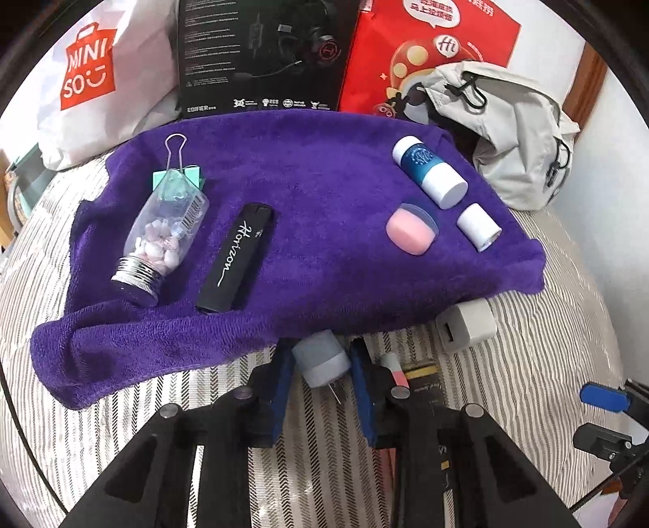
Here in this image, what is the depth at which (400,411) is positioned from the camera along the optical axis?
0.070m

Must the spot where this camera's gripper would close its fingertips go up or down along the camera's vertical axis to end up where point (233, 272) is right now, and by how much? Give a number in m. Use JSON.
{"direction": "up", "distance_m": 0.040}

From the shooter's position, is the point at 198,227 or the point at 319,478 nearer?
the point at 319,478

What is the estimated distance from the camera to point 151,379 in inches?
4.13

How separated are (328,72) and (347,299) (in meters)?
0.292

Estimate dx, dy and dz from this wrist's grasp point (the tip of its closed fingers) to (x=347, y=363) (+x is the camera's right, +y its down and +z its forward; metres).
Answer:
(0.012, 0.002, -0.022)

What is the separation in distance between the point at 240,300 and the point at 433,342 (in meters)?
0.117

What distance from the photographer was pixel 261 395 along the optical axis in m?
0.079

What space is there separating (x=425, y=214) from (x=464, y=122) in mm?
156

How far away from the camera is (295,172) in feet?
0.644

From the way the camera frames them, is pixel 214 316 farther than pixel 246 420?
Yes

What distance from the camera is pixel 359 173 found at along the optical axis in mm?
210

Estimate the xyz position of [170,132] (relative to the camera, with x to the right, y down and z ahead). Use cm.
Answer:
(-14.1, -14.0, 17.1)

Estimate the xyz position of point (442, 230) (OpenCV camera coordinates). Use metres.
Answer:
(0.102, -0.043, 0.187)

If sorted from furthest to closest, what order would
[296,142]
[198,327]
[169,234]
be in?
[296,142]
[169,234]
[198,327]

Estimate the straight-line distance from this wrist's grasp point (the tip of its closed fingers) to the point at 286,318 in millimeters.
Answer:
42

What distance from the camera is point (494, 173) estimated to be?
9.27 inches

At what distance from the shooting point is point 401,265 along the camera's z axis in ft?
0.529

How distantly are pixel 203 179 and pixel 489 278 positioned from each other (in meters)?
0.217

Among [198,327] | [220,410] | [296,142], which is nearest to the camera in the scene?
[220,410]

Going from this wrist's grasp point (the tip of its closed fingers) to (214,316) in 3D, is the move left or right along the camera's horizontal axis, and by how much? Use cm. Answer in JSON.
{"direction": "left", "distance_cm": 4.2}

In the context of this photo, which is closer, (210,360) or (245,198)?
(210,360)

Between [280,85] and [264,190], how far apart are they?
182 mm

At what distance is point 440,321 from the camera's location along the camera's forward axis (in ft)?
0.463

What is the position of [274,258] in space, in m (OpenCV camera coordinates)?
(-0.028, -0.014, 0.149)

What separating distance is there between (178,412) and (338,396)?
7.9cm

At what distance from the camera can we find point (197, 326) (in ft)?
0.291
